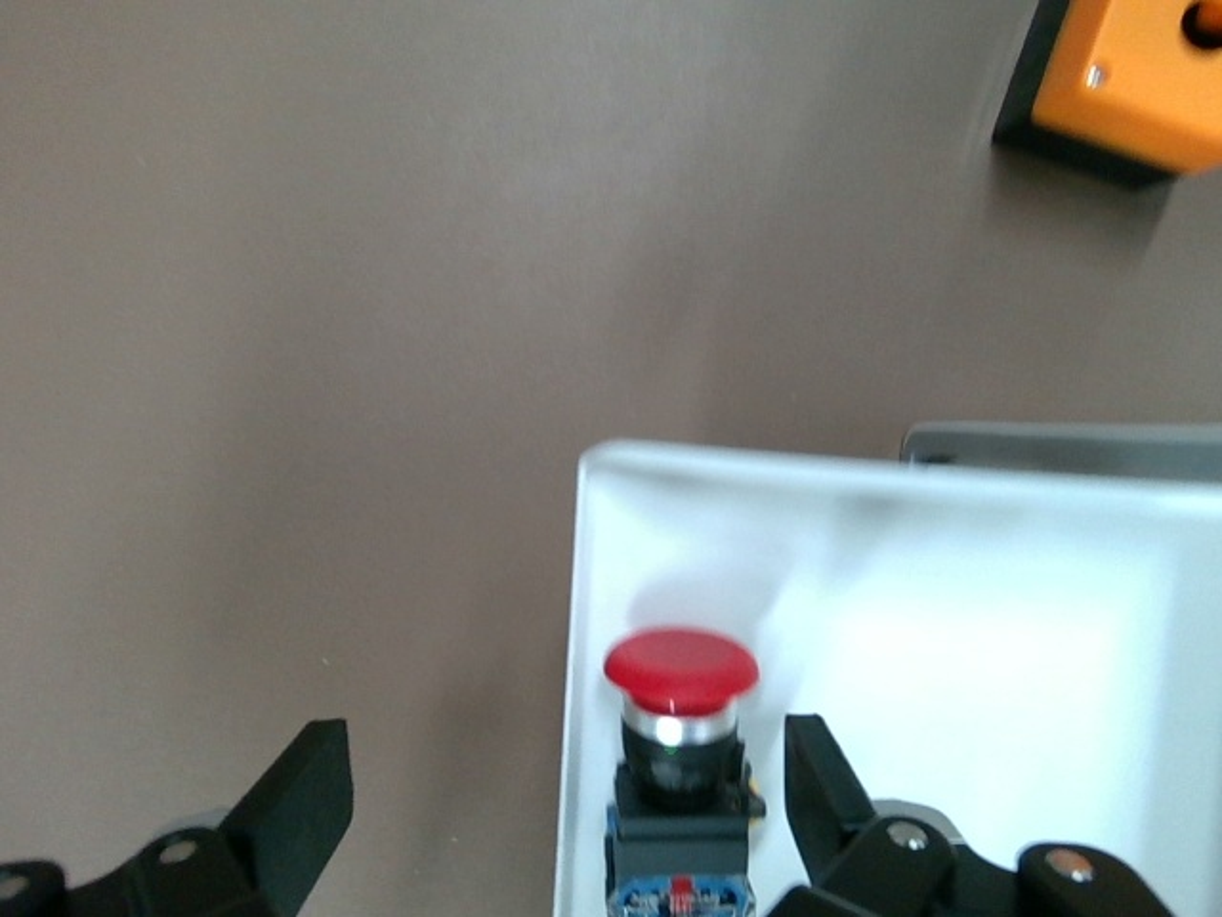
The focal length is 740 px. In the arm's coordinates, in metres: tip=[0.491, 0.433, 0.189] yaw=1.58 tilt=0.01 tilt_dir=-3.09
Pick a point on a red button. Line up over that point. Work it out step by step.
Red button: at (676, 669)
Going straight down, the gripper lands at: (575, 660)
Gap right in the image ≈ 0.026 m
Gap up in the image ≈ 0.007 m
Image right, in the arm's axes = (cos(yaw), sin(yaw)) = (cos(1.58), sin(1.58)) = (-0.009, 1.000)
Image up, in the arm's axes = (-sin(yaw), cos(yaw)) = (-1.000, -0.009)
Move = gap right · image right + gap up · image up = 0.026 · (-0.009, 1.000) + 0.007 · (-1.000, -0.009) = (-0.007, 0.026) m
Target = tip + move = (0.491, 0.433) + (-0.007, 0.026) = (0.484, 0.459) m
Length of the move = √((-0.007)² + 0.026²) = 0.027 m
Lined up already (within 0.02 m)? 0.027 ≥ 0.02, so no
